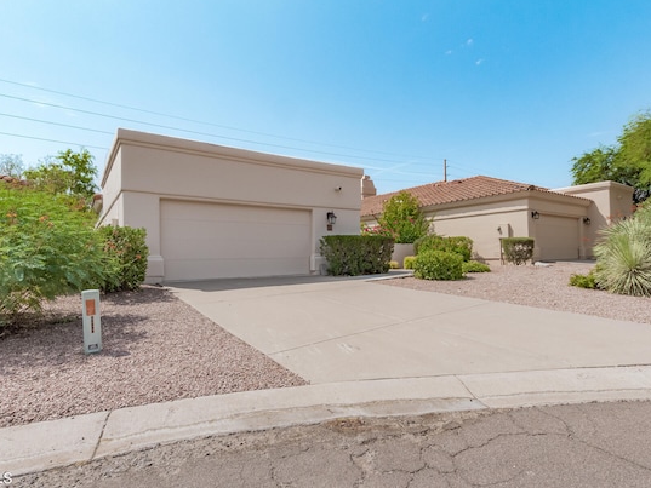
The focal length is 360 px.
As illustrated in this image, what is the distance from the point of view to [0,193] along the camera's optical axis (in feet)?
18.3

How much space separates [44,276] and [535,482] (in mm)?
5842

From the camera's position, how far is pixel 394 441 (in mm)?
2643

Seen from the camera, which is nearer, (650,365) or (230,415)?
(230,415)

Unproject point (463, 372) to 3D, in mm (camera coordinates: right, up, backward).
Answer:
(1470, -1371, -3854)

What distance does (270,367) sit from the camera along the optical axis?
3.89 m

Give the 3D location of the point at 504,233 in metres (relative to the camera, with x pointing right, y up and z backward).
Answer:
(8.72, 0.53, -17.63)

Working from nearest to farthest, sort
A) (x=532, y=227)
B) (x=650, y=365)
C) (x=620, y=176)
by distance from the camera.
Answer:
(x=650, y=365)
(x=532, y=227)
(x=620, y=176)

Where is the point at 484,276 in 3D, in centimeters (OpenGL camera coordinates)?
(529, -109, -1207)

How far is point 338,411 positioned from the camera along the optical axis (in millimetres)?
3041

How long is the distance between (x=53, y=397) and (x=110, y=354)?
3.58 feet

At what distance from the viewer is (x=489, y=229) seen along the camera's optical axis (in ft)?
59.7

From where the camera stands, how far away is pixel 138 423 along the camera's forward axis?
8.94 ft

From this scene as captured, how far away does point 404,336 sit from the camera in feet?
17.0

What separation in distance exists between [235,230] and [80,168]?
2324 centimetres

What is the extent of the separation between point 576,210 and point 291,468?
75.4 feet

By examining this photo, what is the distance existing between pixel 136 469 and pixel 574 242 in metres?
23.5

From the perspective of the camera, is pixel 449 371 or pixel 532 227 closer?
pixel 449 371

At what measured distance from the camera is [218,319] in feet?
19.7

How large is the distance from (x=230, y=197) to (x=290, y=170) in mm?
2459

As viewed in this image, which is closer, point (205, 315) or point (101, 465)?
point (101, 465)

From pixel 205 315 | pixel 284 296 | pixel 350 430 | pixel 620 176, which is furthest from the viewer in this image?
pixel 620 176

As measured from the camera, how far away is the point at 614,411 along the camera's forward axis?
314cm
